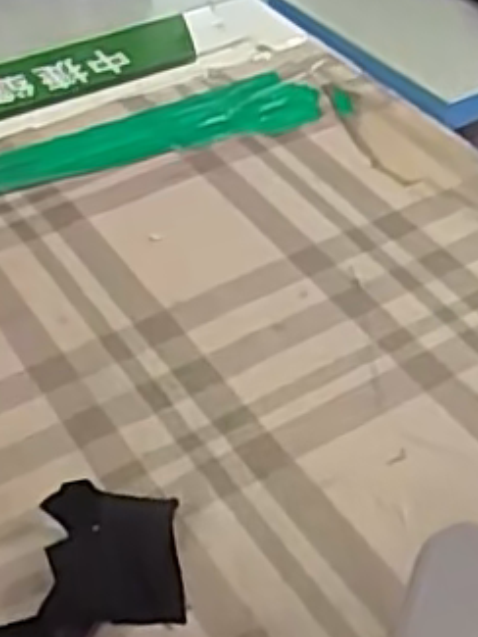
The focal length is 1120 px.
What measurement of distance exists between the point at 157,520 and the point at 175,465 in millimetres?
49

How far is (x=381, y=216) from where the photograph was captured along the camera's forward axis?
66.2 centimetres

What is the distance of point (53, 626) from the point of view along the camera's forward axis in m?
0.443

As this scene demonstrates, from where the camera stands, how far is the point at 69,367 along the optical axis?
55.2cm

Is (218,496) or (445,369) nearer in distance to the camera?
(218,496)

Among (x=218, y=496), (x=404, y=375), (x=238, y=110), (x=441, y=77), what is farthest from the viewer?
(x=441, y=77)

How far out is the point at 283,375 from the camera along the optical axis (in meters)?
0.563

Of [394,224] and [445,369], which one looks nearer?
[445,369]

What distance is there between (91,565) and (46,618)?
1.04 inches

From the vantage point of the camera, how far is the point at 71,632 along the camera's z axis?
44.2cm

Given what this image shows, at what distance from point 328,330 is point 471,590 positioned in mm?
233

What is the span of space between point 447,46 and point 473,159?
0.715 ft

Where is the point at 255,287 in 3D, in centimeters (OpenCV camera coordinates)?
(0.9, -1.7, 60.6)

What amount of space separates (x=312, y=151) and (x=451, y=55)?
0.797 feet

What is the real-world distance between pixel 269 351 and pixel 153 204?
13.4 cm

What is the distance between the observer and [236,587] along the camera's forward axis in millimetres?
471

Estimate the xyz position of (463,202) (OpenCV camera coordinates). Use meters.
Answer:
(0.133, -0.069, 0.676)

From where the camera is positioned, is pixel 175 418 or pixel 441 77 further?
pixel 441 77

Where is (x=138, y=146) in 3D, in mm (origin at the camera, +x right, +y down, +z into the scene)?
(-64, -109, 702)

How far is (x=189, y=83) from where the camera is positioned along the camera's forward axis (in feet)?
2.507

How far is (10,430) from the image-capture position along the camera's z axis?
52.6 cm

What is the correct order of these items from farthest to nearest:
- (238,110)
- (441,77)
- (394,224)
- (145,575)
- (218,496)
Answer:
(441,77), (238,110), (394,224), (218,496), (145,575)

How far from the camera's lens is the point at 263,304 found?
0.596m
